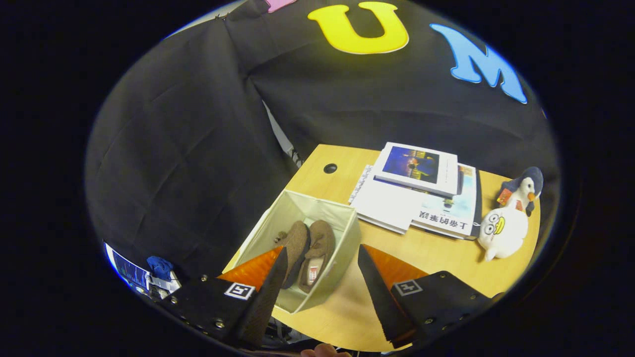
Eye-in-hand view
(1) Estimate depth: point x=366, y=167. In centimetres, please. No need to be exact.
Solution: approximately 55 cm
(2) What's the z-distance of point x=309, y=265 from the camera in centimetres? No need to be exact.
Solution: approximately 30 cm
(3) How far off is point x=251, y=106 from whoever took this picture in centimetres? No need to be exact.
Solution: approximately 75 cm
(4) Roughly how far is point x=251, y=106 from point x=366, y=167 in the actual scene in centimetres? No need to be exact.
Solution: approximately 72 cm
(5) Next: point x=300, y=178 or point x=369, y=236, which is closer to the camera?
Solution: point x=369, y=236
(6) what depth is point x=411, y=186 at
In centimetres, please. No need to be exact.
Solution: approximately 39 cm
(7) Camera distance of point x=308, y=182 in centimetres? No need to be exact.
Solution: approximately 66 cm
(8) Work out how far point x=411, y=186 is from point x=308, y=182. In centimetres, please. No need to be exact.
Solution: approximately 40 cm
